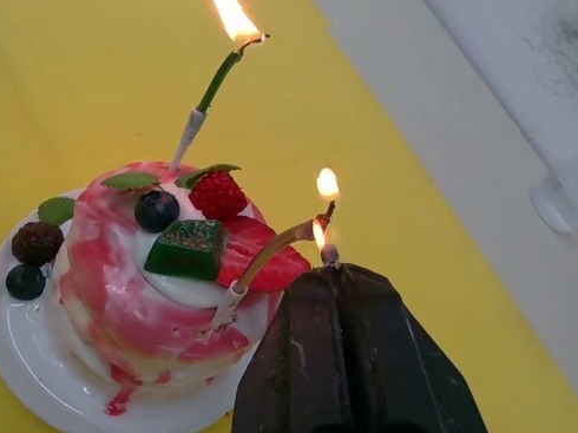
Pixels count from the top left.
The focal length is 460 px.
farther target (the surface at (370,303), the burning match at (328,256)):
the burning match at (328,256)
the surface at (315,20) vs the surface at (15,286) closest:
the surface at (15,286)
depth of the surface at (14,269):
179 millimetres
the surface at (89,225) camera range:
154 millimetres
the surface at (185,179) distance to camera:
166 millimetres
estimated 3D distance, the surface at (15,286) to the burning match at (328,256):
138 millimetres
camera range to the surface at (222,397):
194 millimetres
